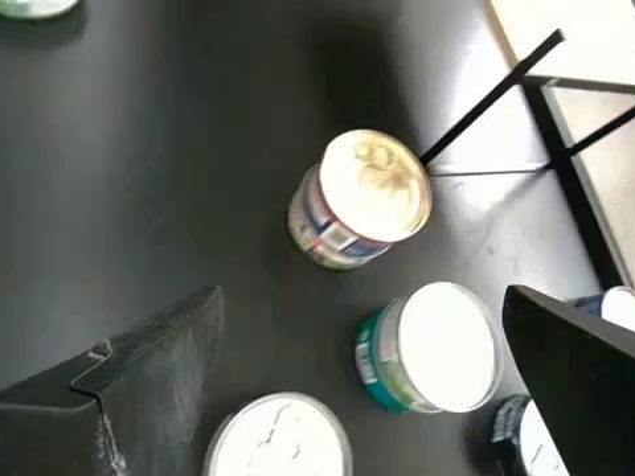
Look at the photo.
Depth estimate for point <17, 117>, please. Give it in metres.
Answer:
0.306
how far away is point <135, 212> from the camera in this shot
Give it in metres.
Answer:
0.310
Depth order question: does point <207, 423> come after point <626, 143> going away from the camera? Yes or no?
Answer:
No.
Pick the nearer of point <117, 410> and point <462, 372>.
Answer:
point <117, 410>
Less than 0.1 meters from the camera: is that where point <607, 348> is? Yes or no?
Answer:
Yes.
